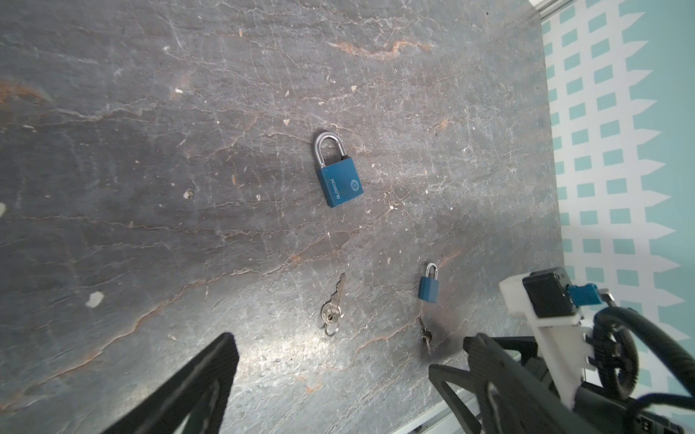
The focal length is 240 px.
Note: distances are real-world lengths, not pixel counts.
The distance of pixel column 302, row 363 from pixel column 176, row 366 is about 8.9 centimeters.
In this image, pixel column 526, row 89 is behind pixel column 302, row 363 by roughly 32.1 centimeters.
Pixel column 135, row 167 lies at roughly 15.4 centimeters from the camera.
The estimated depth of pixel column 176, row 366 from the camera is 15.6 centimeters.
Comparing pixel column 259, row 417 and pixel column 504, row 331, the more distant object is pixel column 504, row 331.
